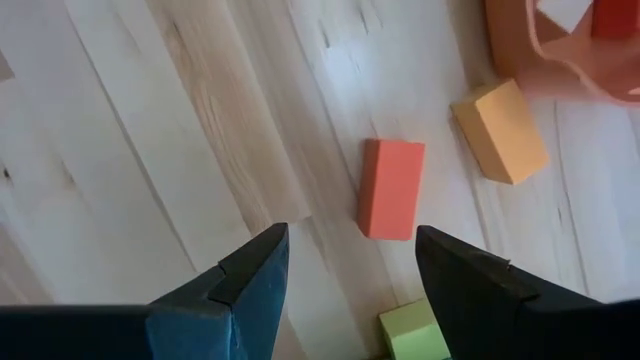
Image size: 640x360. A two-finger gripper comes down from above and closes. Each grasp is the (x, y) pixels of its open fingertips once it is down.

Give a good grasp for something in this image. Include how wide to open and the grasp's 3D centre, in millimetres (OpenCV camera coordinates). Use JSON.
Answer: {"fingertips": [[346, 182], [421, 188]], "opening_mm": 51, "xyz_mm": [40, 3, 216]}

